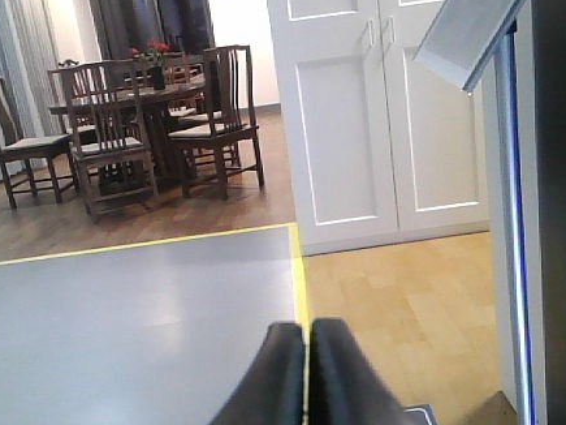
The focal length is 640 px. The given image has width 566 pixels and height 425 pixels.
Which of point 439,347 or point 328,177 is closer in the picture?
point 439,347

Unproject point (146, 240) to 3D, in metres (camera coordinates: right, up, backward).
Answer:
(-0.711, -0.148, -3.360)

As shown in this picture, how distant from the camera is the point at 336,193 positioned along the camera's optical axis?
2.723 meters

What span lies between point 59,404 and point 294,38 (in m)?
1.628

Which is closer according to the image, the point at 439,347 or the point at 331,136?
the point at 439,347

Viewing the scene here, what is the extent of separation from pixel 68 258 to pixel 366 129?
167.1 cm

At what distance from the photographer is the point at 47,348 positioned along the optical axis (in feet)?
4.957

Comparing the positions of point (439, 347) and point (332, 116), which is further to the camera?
point (332, 116)

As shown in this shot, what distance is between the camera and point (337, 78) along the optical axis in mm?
2573

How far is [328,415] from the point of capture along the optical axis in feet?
0.300

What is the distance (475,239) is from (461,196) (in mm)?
195

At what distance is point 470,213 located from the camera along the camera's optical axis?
2725mm

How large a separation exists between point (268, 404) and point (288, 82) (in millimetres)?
2552

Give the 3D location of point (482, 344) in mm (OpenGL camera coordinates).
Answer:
(596, -397, -1907)

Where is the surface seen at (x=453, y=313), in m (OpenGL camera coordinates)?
(0.564, -0.336, -2.112)

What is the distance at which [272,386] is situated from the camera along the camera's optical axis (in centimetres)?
9.2

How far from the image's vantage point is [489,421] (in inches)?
63.59

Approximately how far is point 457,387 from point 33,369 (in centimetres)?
108.7

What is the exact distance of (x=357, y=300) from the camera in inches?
91.66

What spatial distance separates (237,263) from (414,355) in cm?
75.9

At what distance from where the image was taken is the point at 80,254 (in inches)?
130.60
